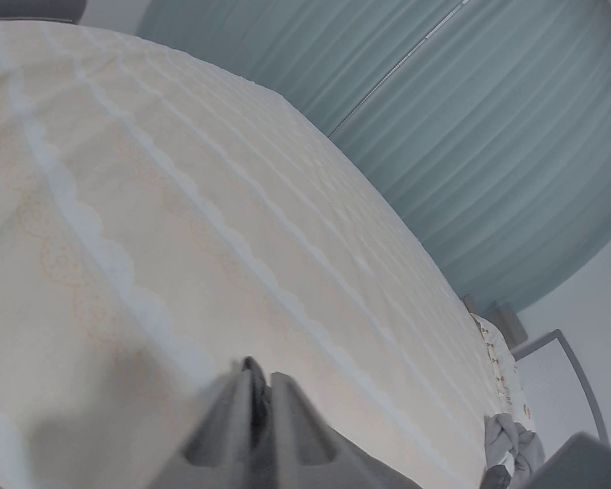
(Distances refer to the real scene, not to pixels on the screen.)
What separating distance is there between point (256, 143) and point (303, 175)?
0.280ft

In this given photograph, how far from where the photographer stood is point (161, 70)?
256 millimetres

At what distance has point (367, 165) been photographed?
123.2 centimetres

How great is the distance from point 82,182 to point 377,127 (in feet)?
4.276

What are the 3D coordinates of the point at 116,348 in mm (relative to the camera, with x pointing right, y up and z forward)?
(-69, -39, 62)

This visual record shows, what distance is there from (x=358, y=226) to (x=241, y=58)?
4.491 feet

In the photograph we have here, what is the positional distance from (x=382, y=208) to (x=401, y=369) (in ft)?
1.928

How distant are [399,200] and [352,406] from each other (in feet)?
4.209

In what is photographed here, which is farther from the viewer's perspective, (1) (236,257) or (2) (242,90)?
(2) (242,90)

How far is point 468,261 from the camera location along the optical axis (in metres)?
1.320

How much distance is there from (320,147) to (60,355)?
69.7 cm

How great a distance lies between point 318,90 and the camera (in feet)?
3.688

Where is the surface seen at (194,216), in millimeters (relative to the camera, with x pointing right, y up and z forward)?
(-69, 19, 135)

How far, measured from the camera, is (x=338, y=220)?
0.327 m

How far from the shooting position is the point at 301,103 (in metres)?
1.165

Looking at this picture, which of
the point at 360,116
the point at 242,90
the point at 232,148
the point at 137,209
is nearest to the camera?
the point at 137,209

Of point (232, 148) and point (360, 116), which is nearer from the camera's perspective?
point (232, 148)

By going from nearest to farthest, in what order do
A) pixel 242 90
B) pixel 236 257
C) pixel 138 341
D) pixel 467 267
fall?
pixel 138 341 → pixel 236 257 → pixel 242 90 → pixel 467 267

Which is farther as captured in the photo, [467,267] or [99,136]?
[467,267]

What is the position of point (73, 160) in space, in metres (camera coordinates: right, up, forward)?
(-0.128, 0.052, 0.086)

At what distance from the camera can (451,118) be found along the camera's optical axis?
1.038m

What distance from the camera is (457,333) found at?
532mm

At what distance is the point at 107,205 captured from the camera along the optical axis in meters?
0.092
